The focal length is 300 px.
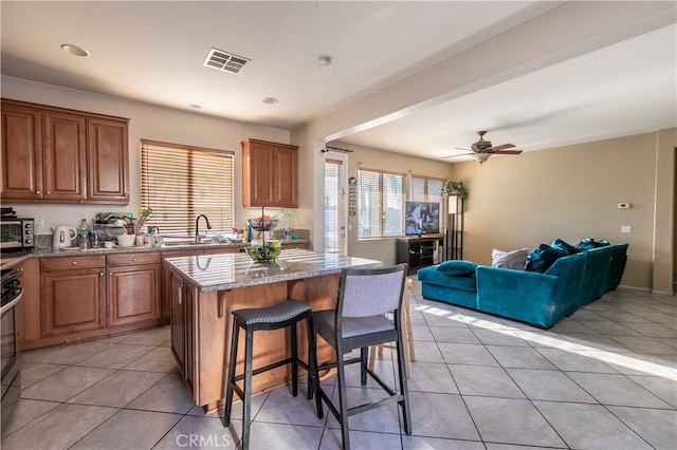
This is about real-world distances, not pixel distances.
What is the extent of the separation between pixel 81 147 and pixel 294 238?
2874 mm

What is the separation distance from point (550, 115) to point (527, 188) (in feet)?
8.71

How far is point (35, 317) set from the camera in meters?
2.88

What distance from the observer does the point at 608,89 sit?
348 centimetres

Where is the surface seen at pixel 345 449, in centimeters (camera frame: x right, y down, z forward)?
(4, 120, 160)

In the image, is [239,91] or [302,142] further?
[302,142]

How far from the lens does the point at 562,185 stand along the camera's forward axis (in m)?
6.20

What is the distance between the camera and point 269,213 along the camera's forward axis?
5.02 metres

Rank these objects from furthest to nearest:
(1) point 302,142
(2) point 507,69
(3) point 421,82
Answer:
(1) point 302,142 > (3) point 421,82 > (2) point 507,69

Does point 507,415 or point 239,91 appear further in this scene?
point 239,91

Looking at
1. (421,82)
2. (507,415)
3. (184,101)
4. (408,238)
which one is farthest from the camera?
(408,238)

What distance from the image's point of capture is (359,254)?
20.3ft

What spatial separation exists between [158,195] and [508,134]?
5827 millimetres

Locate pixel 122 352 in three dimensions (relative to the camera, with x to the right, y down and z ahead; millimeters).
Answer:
(-2093, 1233, 2889)

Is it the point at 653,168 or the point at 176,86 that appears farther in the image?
the point at 653,168

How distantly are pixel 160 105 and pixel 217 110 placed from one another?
2.31 ft

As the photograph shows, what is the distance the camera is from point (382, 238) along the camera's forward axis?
6609mm

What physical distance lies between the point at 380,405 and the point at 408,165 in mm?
6176

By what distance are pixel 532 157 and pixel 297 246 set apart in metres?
5.60

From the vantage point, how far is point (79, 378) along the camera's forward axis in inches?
95.1

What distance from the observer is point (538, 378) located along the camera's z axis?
246cm

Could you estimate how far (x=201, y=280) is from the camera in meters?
1.76

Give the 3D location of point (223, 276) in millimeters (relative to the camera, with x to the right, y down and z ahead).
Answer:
(-732, 327, 1904)
